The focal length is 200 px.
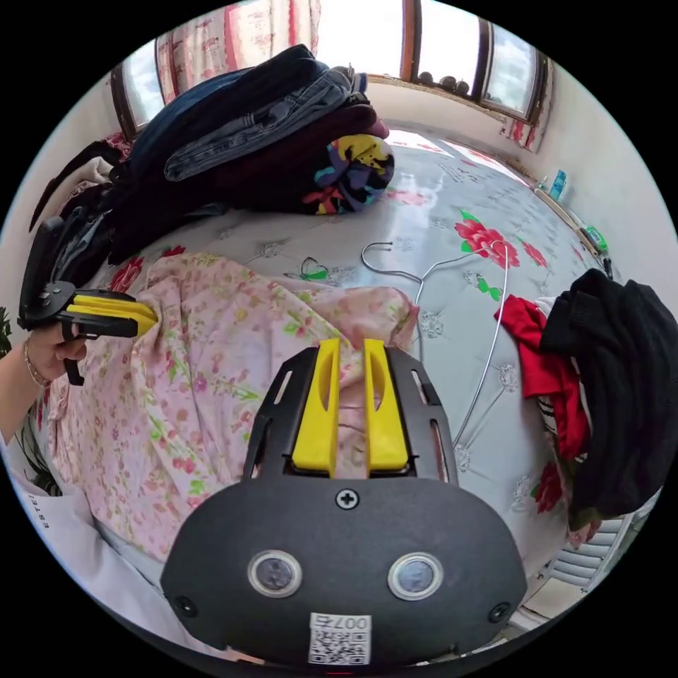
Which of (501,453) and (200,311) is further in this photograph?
(200,311)

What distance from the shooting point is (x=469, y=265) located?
9.99 inches

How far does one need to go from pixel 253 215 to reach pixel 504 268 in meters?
0.465

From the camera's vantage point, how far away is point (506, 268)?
0.803ft

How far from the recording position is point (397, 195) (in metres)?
0.337

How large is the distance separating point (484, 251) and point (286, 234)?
1.110ft

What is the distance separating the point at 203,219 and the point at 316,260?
1.036 ft

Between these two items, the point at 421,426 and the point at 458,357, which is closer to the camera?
the point at 421,426

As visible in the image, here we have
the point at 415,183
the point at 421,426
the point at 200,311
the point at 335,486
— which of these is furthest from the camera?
the point at 415,183

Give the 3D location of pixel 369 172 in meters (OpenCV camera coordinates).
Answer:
(0.044, -0.252, 0.224)

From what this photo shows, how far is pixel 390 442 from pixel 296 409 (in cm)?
3.8

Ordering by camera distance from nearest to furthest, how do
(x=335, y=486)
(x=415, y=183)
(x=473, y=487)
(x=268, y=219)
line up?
(x=335, y=486) < (x=473, y=487) < (x=268, y=219) < (x=415, y=183)

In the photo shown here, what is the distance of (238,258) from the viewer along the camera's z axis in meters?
0.259

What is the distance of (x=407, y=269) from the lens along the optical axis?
9.60 inches

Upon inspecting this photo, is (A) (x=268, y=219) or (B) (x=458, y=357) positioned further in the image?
(A) (x=268, y=219)

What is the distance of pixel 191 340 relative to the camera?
0.202m

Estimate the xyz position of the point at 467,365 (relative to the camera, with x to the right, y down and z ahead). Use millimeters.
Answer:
(140, 22, 190)

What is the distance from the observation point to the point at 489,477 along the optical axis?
0.468 feet

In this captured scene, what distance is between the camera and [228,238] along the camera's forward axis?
11.15 inches

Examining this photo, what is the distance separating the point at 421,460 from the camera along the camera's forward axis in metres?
0.056

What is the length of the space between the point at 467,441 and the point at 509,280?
0.883ft

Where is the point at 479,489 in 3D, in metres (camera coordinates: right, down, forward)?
(0.143, 0.147, 0.138)

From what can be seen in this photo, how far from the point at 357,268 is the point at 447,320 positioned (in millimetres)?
129
